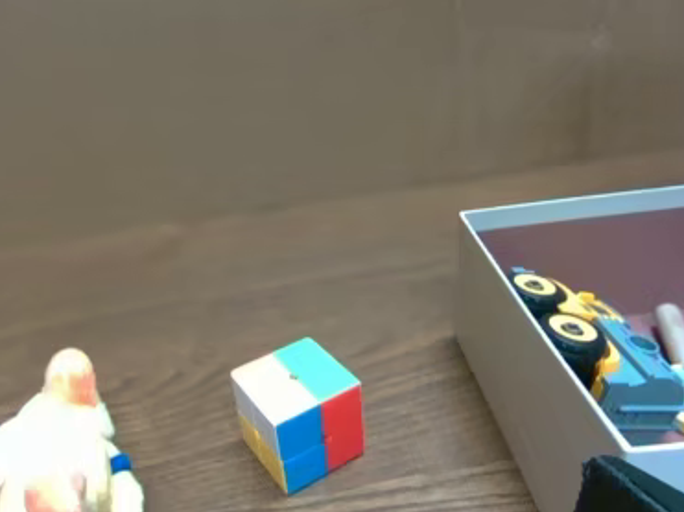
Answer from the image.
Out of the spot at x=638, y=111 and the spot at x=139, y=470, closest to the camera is the spot at x=139, y=470.
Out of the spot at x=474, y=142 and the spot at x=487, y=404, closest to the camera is the spot at x=487, y=404.
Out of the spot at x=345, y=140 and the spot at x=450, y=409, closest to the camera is the spot at x=450, y=409.
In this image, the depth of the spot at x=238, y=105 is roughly 560 mm.
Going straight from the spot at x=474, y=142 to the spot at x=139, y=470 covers 463 mm.
